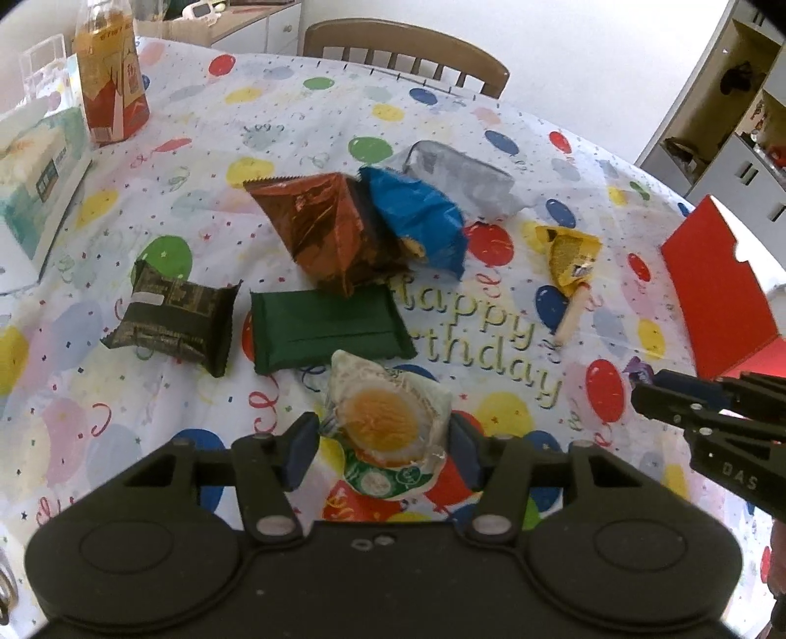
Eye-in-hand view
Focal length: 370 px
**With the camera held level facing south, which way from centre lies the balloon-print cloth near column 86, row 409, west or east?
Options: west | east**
east

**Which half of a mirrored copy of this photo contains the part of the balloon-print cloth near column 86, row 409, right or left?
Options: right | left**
right

